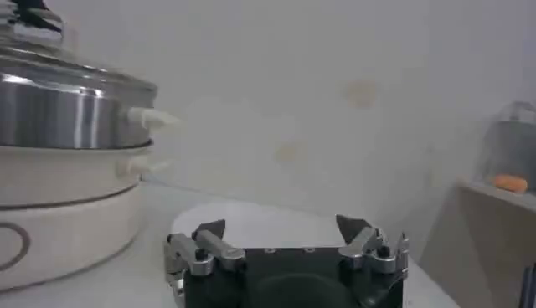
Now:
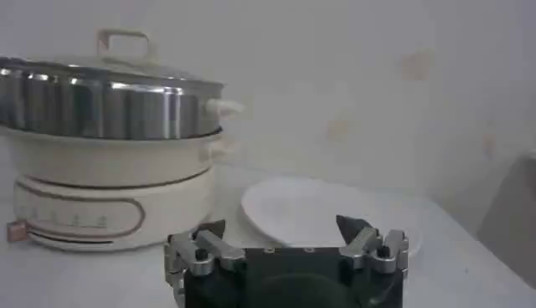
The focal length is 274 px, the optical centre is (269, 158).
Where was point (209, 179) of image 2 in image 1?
[136, 199]
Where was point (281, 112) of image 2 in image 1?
[231, 133]
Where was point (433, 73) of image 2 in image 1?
[379, 104]
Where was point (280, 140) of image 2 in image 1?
[228, 162]
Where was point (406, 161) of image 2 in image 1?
[354, 188]
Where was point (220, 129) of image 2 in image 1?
[150, 142]
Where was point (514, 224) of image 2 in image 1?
[451, 253]
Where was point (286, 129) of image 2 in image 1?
[235, 151]
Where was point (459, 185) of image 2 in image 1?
[403, 214]
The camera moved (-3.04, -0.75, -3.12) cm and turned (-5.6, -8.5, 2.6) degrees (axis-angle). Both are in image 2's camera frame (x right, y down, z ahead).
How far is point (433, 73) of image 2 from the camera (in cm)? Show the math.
Same point in image 1: (379, 104)
Lens distortion: small
Without the rotation = (379, 104) rotated by (5.6, 8.5, -2.6) degrees = (430, 64)
Disparity in y = 64 − 73 = -9 px, too small to triangulate
Depth ≈ 63.6 cm
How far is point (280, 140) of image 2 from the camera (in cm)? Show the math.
Same point in image 1: (228, 162)
Lens distortion: small
Without the rotation = (228, 162) rotated by (5.6, 8.5, -2.6) degrees = (269, 136)
Disparity in x = 269 − 280 = -11 px
Pixels from centre = 269 − 269 = 0 px
Depth = (focal length × move right − pixels from centre × move ahead) / disparity = (274 × (-3.04) − 0 × (-3.12)) / (-11) = (-832.96 − 0) / (-11) = -832.96 / (-11) = 75.7 cm
